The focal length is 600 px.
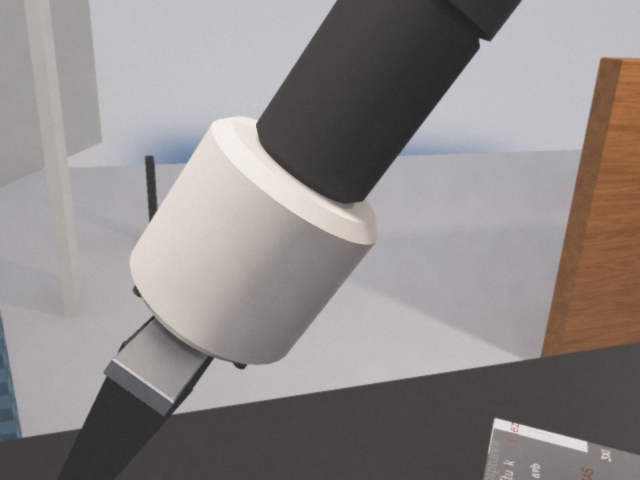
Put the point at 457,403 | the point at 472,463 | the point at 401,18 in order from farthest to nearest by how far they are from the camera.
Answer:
1. the point at 457,403
2. the point at 472,463
3. the point at 401,18

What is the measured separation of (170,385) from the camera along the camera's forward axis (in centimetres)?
16.0

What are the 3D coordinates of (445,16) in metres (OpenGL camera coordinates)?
(0.032, 0.056, -0.151)

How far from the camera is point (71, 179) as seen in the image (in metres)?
3.979

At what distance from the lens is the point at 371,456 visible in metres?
0.541

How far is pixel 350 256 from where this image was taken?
0.174 metres

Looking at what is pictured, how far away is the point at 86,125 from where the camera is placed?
4.766 meters

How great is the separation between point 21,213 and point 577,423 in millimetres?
3346

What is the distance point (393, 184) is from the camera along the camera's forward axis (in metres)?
4.174

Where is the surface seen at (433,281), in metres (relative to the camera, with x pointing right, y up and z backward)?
(0.512, -0.187, -2.693)

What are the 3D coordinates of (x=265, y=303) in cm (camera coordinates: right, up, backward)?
(-1.6, -1.8, -17.1)

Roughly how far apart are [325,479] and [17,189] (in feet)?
12.358

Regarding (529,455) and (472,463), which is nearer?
(529,455)

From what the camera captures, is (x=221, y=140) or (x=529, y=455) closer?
(x=221, y=140)

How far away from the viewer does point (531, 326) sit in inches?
92.03

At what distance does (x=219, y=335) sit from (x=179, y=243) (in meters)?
0.029

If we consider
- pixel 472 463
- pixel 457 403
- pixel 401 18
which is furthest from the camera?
pixel 457 403

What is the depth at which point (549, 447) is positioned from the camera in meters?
0.448

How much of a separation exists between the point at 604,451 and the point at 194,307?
39.7 cm

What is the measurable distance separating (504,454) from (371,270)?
7.687 ft

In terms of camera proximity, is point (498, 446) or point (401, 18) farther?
point (498, 446)

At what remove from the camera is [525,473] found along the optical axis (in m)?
0.422

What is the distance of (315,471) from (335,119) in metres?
0.430
